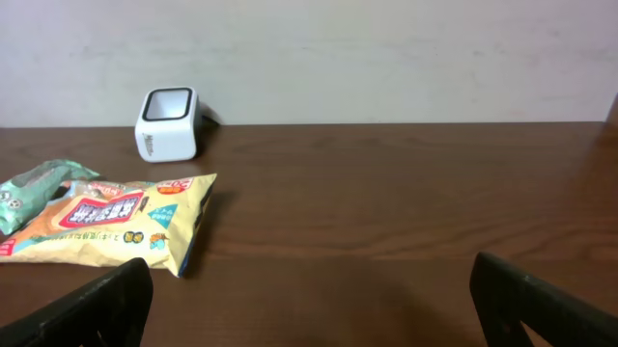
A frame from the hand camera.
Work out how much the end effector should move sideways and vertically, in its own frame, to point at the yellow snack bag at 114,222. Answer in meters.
The gripper should go 0.194 meters to the left and 0.104 meters down.
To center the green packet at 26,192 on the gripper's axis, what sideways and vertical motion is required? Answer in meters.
To line the gripper up with the green packet at 26,192 in its own frame, it should move 0.328 meters to the left and 0.101 meters down.
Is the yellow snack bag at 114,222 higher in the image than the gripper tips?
Yes.
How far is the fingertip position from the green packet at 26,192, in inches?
About 16.6 inches straight-line.
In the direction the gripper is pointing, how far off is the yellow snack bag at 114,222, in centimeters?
About 19.0 centimeters.
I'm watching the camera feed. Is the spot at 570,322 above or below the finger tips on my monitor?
The spot at 570,322 appears below the finger tips in the photo.
